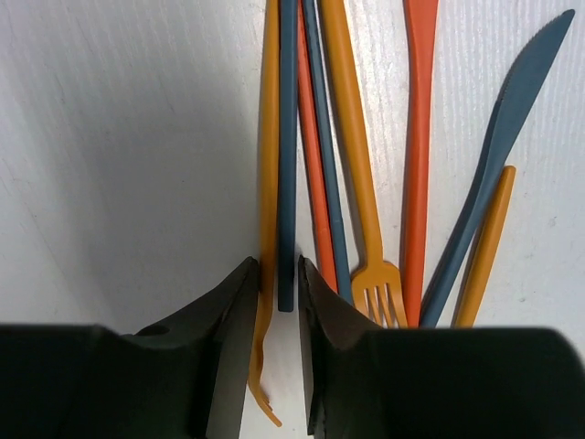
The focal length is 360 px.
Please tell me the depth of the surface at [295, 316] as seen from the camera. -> 16.2 cm.
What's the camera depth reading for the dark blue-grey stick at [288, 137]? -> 13.1 cm.
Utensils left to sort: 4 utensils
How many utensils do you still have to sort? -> I still have 4 utensils left to sort.
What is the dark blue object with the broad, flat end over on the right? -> A knife.
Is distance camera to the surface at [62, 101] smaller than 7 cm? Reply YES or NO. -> NO.
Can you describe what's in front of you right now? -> I see a pale surface with slim, colourful cutlery and sticks in orange-yellow, red and dark blue. Most of them lie side by side towards the middle and right, while the left is mostly empty. My black gripper is at the bottom, close to a couple of the pieces.
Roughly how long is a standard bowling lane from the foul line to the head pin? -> About 18 metres (60 feet).
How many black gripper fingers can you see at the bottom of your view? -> Two.
